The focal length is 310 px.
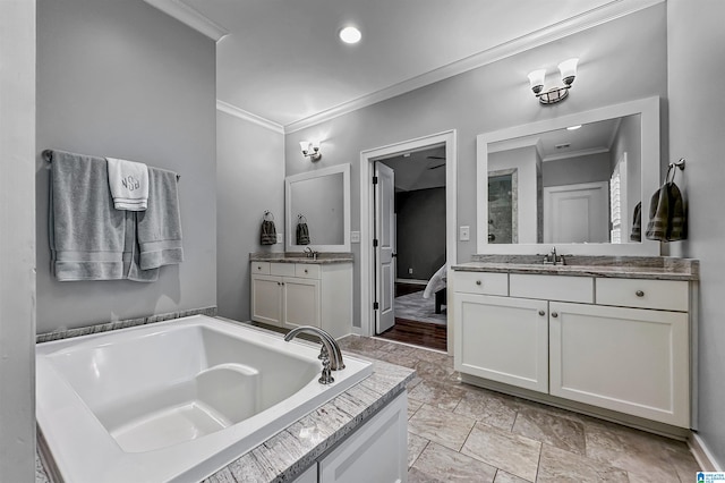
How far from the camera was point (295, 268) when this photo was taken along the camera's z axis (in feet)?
10.4

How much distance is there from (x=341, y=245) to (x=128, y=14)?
2444 millimetres

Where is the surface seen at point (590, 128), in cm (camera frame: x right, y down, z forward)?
(159, -78, 213)

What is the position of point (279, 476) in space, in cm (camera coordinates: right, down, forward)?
(-18, 51, 66)

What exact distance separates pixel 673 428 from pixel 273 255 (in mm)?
3587

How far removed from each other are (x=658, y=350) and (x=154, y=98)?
3.10 m

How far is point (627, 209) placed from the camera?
2012 mm

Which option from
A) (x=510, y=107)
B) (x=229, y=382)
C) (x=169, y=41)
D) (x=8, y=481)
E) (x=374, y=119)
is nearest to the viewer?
(x=8, y=481)

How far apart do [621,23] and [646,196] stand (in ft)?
3.79

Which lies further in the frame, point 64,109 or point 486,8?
point 486,8

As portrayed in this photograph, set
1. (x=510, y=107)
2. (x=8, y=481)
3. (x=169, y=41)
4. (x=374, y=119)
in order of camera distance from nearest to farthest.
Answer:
(x=8, y=481) < (x=169, y=41) < (x=510, y=107) < (x=374, y=119)

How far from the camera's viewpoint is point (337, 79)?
2883mm

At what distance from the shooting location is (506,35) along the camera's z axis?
2271 millimetres

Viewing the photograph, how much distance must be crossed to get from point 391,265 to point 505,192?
1634 millimetres

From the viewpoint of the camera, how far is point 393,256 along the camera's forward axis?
12.6 ft

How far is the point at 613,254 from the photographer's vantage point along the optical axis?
202cm

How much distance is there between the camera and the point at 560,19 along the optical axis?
2123 mm

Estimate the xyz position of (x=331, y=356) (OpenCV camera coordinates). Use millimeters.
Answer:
(-113, 416, 1108)

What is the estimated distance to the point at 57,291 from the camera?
1515mm

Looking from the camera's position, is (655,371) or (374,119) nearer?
(655,371)

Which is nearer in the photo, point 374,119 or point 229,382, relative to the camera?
point 229,382

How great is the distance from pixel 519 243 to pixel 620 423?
1222 mm

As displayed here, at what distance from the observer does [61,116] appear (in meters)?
1.52
